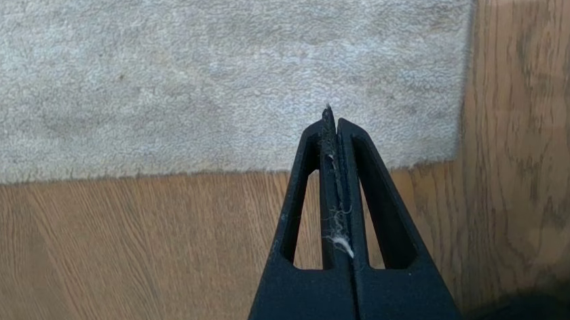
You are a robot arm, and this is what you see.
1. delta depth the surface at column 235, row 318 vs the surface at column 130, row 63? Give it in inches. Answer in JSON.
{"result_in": 5}
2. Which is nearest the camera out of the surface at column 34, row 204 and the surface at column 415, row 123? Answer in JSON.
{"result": "surface at column 415, row 123"}
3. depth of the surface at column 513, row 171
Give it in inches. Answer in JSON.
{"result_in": 19}
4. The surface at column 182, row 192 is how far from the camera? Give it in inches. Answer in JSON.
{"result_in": 20}
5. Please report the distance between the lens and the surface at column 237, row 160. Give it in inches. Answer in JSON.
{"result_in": 19}
